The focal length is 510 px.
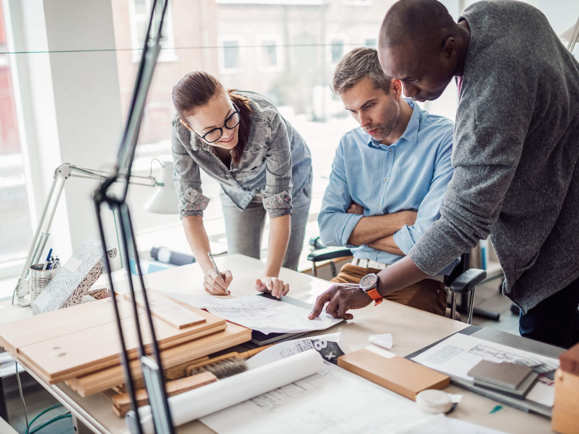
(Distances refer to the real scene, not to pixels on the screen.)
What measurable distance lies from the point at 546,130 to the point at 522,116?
0.11m

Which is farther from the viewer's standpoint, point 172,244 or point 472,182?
point 172,244

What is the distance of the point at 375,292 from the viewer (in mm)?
1242

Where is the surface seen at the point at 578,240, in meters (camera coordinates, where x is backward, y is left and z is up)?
(-1.24, -0.70, -0.06)

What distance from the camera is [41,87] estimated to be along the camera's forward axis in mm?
2244

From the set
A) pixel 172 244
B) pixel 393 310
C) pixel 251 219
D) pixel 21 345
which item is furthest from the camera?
pixel 172 244

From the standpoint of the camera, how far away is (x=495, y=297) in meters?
3.56

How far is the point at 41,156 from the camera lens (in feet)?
7.89

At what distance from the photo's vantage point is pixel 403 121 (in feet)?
6.00

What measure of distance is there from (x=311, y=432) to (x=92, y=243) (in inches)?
38.9

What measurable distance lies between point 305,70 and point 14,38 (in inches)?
71.5

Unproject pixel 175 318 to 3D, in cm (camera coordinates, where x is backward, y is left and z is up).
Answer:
(-115, 26, -23)

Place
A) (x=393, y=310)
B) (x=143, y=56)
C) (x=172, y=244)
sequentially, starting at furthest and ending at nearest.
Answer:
1. (x=172, y=244)
2. (x=393, y=310)
3. (x=143, y=56)

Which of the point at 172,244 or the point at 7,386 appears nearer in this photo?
the point at 7,386

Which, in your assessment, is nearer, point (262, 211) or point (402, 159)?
point (402, 159)

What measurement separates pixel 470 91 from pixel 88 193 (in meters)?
1.80

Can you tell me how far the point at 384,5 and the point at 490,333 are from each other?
3.15 metres

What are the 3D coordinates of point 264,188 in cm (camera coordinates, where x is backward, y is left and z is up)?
(-203, 10, 11)

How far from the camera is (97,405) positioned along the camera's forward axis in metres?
0.99

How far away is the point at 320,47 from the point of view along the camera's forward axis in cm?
349

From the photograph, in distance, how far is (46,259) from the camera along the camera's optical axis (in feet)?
7.45

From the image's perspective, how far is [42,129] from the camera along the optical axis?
2.33 metres

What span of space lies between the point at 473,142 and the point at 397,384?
51 centimetres
